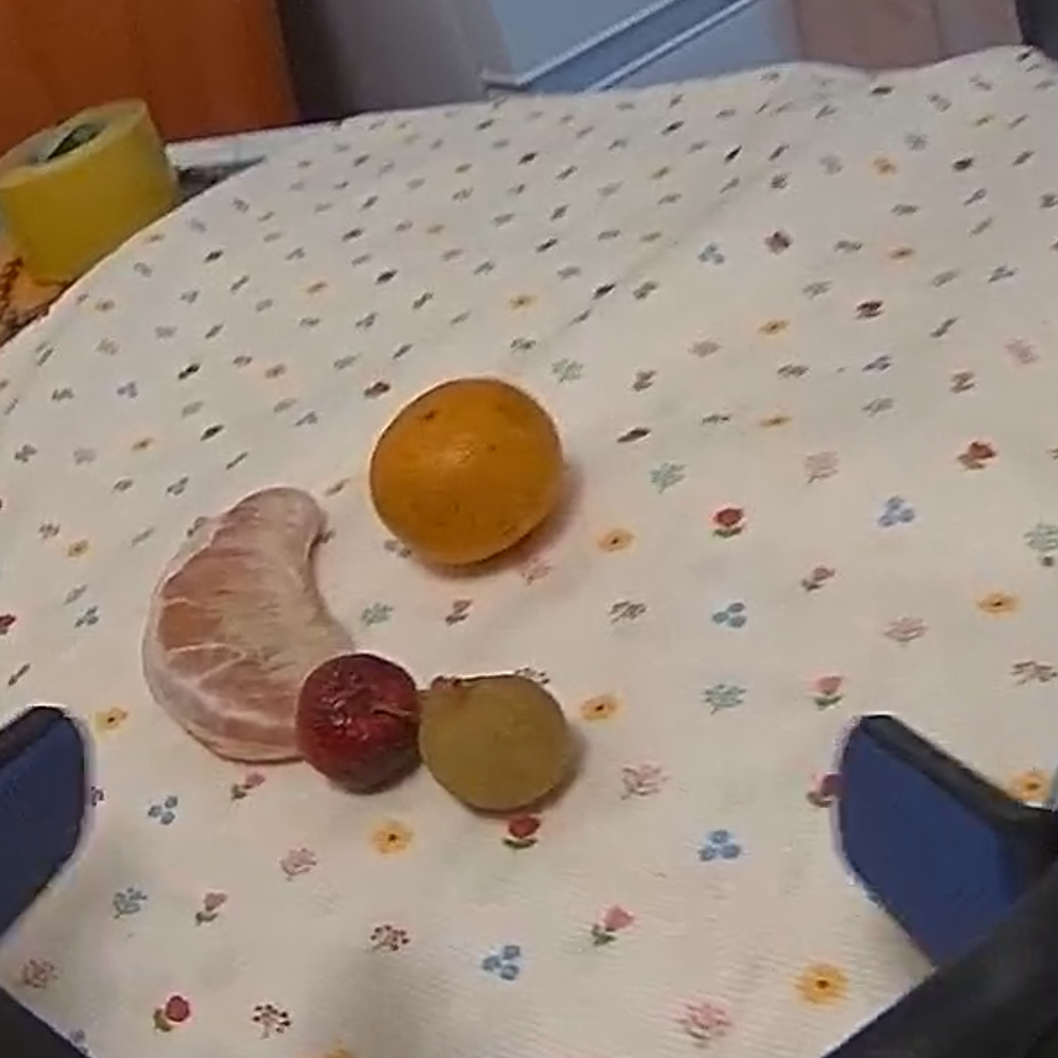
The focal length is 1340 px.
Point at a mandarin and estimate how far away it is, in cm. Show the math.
Location: (467, 470)
Endpoints: (393, 537), (544, 408)
Span in the image = √((544 - 393)² + (537 - 408)²) = 199 px
Actual span ≈ 4.5 cm
Depth = focal length · actual span / span in the image = 1340 · 4.5 / 199 = 30.3 cm
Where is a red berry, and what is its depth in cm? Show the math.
Location: (360, 722)
Endpoints: (358, 653), (358, 792)
Span in the image = 792 - 653 = 139 px
Actual span ≈ 2.8 cm
Depth = focal length · actual span / span in the image = 1340 · 2.8 / 139 = 27.0 cm
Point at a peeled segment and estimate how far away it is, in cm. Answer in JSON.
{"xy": [235, 624], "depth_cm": 28.9}
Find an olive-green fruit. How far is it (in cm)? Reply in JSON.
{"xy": [503, 744], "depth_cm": 23.4}
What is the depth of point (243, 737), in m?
0.267
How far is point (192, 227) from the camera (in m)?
0.518
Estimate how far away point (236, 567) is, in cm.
30.8
